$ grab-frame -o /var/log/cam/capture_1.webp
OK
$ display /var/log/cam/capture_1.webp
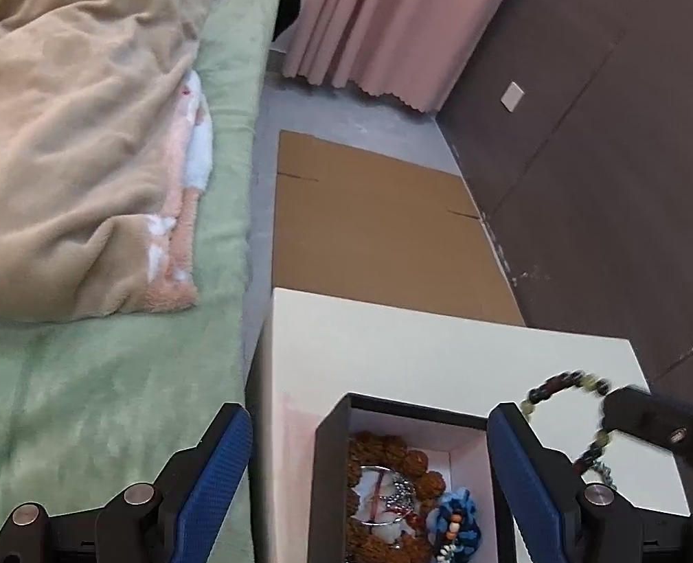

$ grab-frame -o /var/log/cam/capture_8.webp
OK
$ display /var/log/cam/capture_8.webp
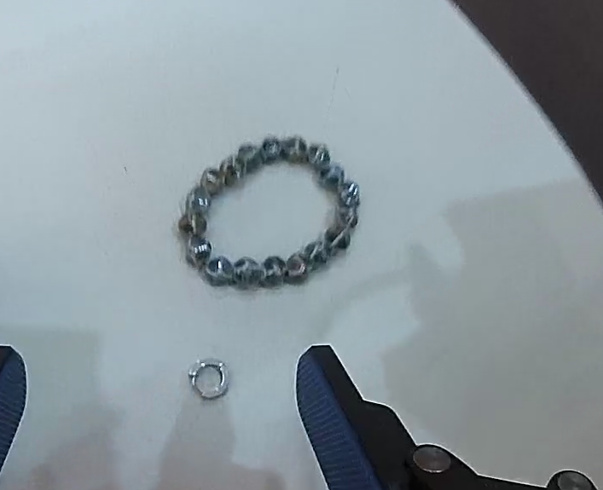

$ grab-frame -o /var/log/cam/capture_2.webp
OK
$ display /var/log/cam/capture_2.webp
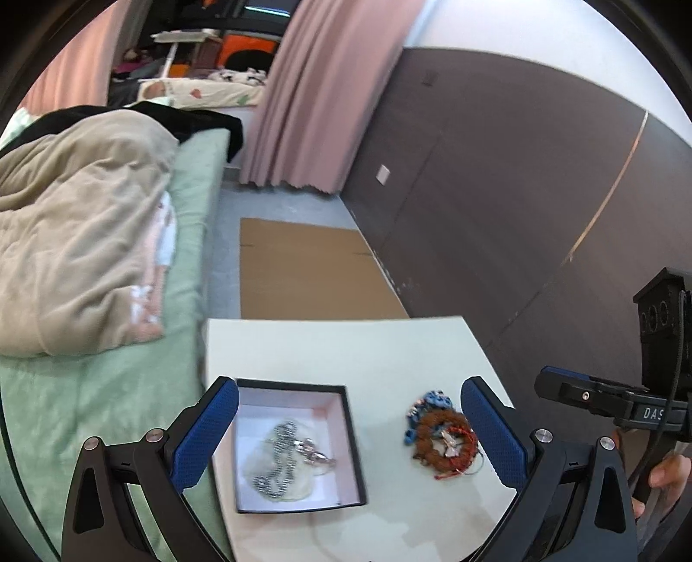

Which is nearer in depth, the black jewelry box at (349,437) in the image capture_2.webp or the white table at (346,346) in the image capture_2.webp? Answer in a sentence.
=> Of the black jewelry box at (349,437) in the image capture_2.webp and the white table at (346,346) in the image capture_2.webp, the one in front from the camera's view is the black jewelry box.
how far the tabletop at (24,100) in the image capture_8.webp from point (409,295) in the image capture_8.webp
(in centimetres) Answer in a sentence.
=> A straight line from the tabletop at (24,100) in the image capture_8.webp to point (409,295) in the image capture_8.webp would be 17.2 cm long.
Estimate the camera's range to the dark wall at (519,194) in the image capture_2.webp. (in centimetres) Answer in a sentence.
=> The estimated depth of the dark wall at (519,194) in the image capture_2.webp from the camera is 66.8 cm.
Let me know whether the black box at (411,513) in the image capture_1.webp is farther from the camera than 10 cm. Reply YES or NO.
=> YES.
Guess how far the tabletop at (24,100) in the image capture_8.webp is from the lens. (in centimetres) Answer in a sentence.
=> The distance between the lens and the tabletop at (24,100) in the image capture_8.webp is 18.1 cm.
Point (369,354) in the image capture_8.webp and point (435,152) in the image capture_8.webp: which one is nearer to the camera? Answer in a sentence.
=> Looking at point (369,354) in the image capture_8.webp and point (435,152) in the image capture_8.webp, what sits nearer the lens is point (369,354) in the image capture_8.webp.
